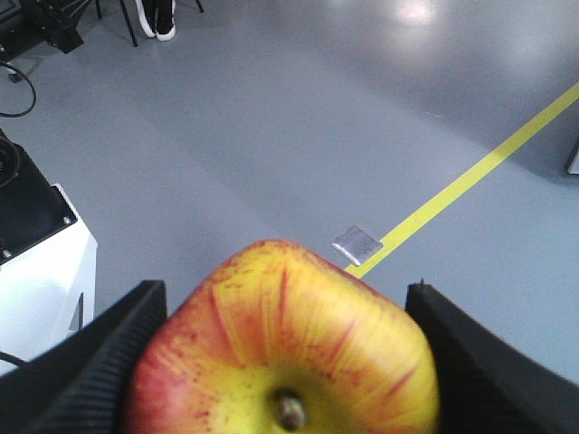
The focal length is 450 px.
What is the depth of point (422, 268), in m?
1.307
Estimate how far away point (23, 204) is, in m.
0.496
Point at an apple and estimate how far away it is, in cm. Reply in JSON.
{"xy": [282, 345], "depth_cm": 8.8}
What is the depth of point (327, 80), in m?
2.041
